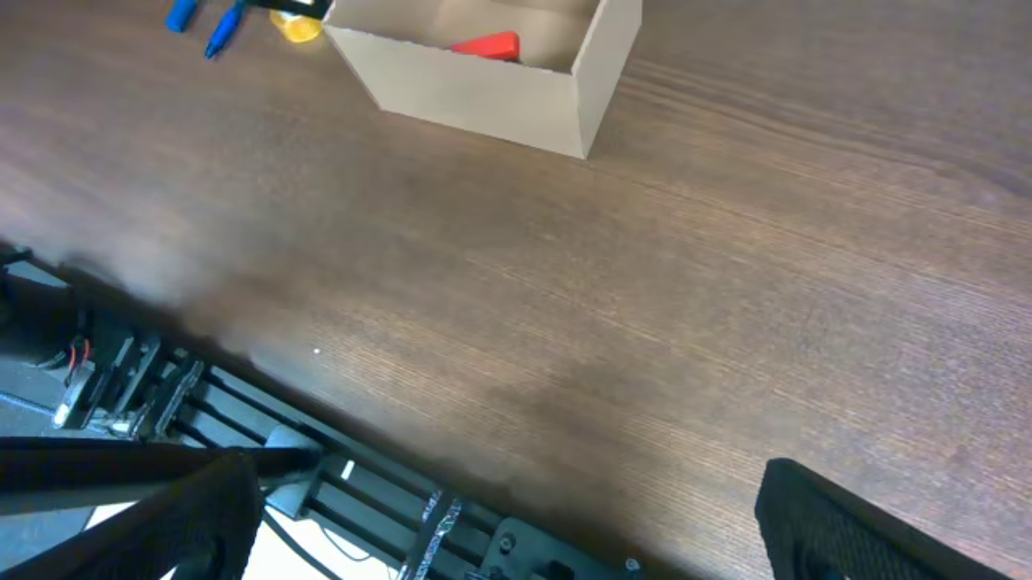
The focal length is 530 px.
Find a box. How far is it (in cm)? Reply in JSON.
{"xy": [532, 102], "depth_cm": 36.3}
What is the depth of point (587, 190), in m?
0.400
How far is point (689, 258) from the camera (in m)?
0.368
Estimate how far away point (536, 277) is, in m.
0.388
